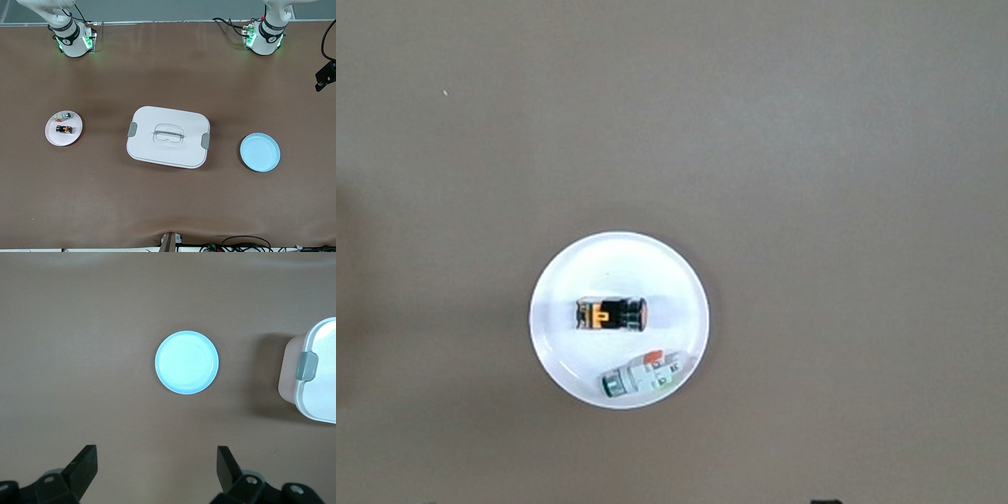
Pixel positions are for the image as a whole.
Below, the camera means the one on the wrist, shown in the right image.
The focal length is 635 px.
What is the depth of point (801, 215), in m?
0.650
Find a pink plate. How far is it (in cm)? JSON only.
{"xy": [662, 274], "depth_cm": 65.7}
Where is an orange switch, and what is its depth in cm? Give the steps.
Location: (612, 316)
Edge pixels: (576, 315), (645, 315)
Apparent size = 645 − 576 = 69 px
Actual size ≈ 7.3 cm
Distance = focal length × actual size / apparent size = 635 × 7.3 / 69 = 67.2 cm
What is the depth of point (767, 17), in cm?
62.4
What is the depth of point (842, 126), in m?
0.637
